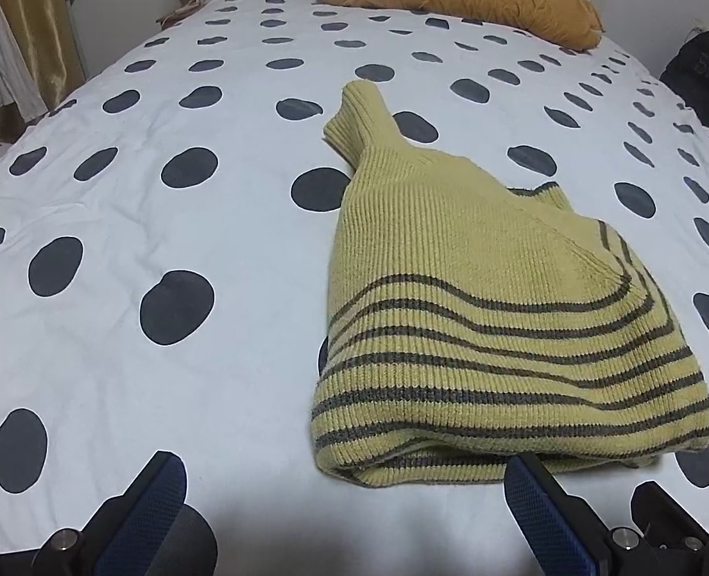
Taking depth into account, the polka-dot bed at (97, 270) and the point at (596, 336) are 38.9 cm apart.
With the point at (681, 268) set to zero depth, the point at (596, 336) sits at -10.3 cm.
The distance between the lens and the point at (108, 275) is 28.5 cm.
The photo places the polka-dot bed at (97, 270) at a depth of 28.7 cm.
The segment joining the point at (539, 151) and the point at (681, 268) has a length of 22.1 cm.
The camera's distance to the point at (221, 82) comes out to 50.9 cm.
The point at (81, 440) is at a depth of 20.4 cm.
